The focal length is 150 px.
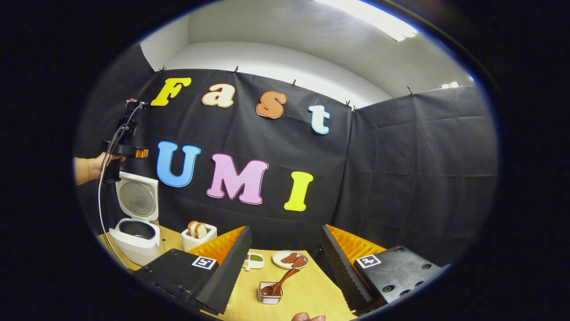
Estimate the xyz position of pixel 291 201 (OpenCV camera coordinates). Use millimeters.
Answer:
(33, 280, 907)

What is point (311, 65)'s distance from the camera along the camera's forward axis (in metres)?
1.30

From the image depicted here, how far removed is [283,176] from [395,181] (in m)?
0.73

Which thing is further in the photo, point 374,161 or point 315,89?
point 315,89

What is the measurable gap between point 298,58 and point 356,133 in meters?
1.25

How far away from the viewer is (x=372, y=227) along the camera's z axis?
2.291 ft

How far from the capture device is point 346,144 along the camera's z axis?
1100 mm

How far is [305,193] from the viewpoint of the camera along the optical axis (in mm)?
943

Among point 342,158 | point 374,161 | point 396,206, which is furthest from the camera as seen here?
point 342,158

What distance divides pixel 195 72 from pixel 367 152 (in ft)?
5.07

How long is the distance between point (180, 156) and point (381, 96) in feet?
8.53

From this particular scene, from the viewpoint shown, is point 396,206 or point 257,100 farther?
point 257,100

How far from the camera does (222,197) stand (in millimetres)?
790

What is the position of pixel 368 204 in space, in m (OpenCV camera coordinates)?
(0.553, 0.309, 0.803)

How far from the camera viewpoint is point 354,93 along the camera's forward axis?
4.600 feet

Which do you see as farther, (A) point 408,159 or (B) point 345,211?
(B) point 345,211

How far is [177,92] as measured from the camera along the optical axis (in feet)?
2.27

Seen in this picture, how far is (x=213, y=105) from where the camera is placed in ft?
2.68

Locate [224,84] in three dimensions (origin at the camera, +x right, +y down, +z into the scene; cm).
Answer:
(-46.6, -68.2, 85.0)

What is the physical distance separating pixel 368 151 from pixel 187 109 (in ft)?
4.44

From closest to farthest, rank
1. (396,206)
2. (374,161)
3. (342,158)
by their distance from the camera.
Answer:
(396,206) → (374,161) → (342,158)

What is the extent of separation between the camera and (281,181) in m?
0.90

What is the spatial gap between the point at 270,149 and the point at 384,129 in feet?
2.77
